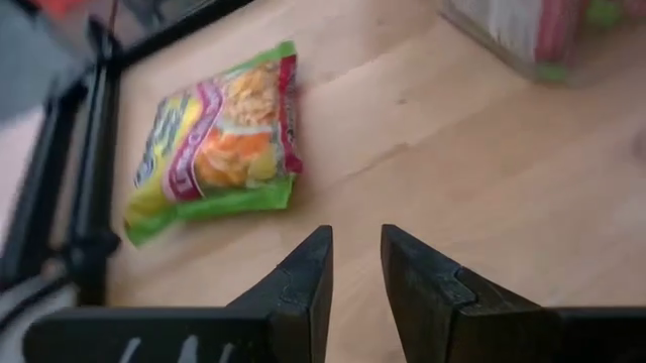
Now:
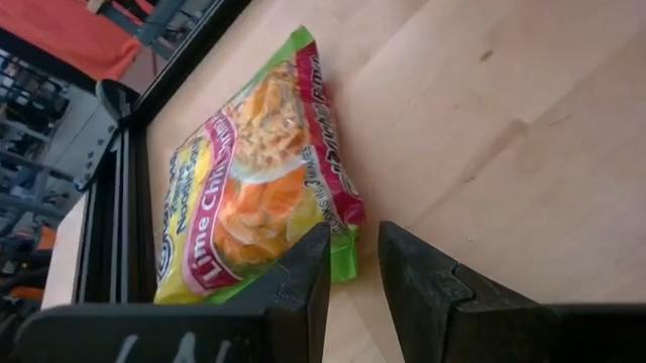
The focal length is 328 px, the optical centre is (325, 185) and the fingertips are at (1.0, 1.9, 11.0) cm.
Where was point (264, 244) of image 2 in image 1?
[231, 174]
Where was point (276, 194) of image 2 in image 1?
[247, 143]
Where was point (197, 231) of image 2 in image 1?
[181, 156]
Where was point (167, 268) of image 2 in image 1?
[147, 177]
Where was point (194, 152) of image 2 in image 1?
[184, 102]
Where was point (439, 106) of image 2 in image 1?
[365, 122]
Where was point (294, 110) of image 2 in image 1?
[272, 95]
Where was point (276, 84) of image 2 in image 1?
[262, 74]
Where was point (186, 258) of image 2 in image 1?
[167, 172]
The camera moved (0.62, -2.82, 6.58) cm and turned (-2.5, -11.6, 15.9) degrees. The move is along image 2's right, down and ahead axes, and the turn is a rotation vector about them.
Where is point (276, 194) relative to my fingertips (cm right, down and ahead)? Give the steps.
Same point in image 1: (247, 143)
Lens distortion: small
Without the rotation = (247, 143) rotated by (2.5, 11.6, -15.9) degrees = (304, 143)
Disparity in y = 143 − 194 = -51 px
Pixels from centre = 143 − 185 = -42 px
Depth = (focal length × move down − pixels from centre × move ahead) / disparity = (328 × (-2.82) − (-42) × 6.58) / (-51) = (-924.96 − (-276.36)) / (-51) = -648.6 / (-51) = 12.7 cm
Right of the camera = (x − centre x) × depth / focal length = (276 − 325) × 12.7 / 328 = -1.9 cm
Down from the camera = (y − centre y) × depth / focal length = (194 − 185) × 12.7 / 328 = 0.3 cm
Offset = (right, down, depth) − fingertips = (-1.9, 0.3, 12.7) − (1.0, 1.9, 11.0) = (-2.9, -1.6, 1.7) cm
Between the fingers? no
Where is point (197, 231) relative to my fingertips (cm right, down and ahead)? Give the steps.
Same point in image 1: (181, 156)
Lens distortion: small
Without the rotation = (181, 156) rotated by (2.5, 11.6, -15.9) degrees = (250, 173)
Disparity in y = 173 − 231 = -58 px
Pixels from centre = 173 − 185 = -12 px
Depth = (focal length × move down − pixels from centre × move ahead) / disparity = (328 × (-2.82) − (-12) × 6.58) / (-58) = (-924.96 − (-78.96)) / (-58) = -846 / (-58) = 14.6 cm
Right of the camera = (x − centre x) × depth / focal length = (197 − 325) × 14.6 / 328 = -5.7 cm
Down from the camera = (y − centre y) × depth / focal length = (231 − 185) × 14.6 / 328 = 2.0 cm
Offset = (right, down, depth) − fingertips = (-5.7, 2.0, 14.6) − (1.0, 1.9, 11.0) = (-6.7, 0.1, 3.6) cm
Between the fingers? no
